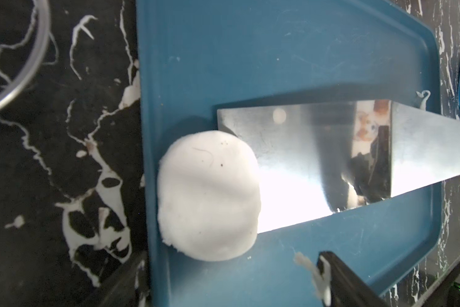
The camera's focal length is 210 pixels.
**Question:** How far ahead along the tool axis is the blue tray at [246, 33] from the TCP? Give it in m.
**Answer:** 0.082

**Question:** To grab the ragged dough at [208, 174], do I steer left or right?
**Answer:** left

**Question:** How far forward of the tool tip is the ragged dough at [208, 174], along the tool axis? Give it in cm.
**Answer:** 2.0

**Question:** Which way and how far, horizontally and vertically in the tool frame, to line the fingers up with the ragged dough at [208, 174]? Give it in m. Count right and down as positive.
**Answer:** (-0.013, -0.032)

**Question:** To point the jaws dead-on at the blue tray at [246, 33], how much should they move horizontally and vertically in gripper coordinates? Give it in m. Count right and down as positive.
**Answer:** (0.007, -0.089)

